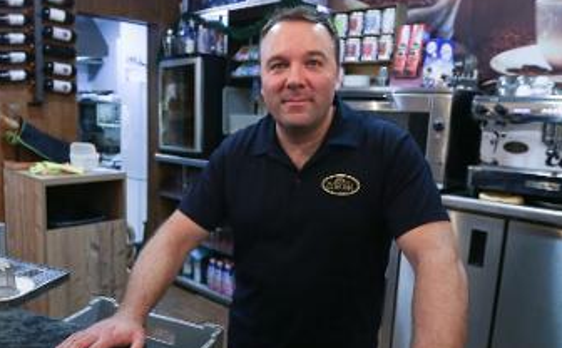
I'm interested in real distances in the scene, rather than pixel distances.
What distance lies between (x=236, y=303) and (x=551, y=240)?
1609 mm

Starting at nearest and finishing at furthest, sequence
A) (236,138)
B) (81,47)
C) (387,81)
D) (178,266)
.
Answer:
(178,266), (236,138), (387,81), (81,47)

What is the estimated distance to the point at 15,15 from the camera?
2.90 meters

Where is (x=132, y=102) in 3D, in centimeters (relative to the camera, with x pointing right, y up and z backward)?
(-144, 69, -426)

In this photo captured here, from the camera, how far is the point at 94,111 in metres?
4.55

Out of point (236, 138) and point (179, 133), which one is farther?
point (179, 133)

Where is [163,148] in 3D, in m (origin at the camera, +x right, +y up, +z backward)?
(-1.09, 0.24, -4.06)

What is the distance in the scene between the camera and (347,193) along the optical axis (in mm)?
1331

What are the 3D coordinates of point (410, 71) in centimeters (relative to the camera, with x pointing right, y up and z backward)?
(85, 70, -323)

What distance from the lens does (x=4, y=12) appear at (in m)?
2.88

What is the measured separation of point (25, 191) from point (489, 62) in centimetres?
299

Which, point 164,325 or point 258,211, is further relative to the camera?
point 164,325

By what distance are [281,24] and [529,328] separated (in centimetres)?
192

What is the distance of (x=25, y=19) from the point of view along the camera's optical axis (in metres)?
2.96

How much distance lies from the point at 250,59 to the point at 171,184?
1472mm

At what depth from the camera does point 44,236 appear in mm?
2520

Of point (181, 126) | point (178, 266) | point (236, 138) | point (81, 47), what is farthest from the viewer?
point (81, 47)

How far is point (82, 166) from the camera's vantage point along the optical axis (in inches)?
114

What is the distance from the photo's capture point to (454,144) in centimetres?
271

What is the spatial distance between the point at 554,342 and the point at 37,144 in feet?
10.3

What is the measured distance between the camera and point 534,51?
2.90 m

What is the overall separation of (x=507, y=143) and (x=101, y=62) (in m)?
4.05

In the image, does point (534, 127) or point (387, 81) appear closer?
point (534, 127)
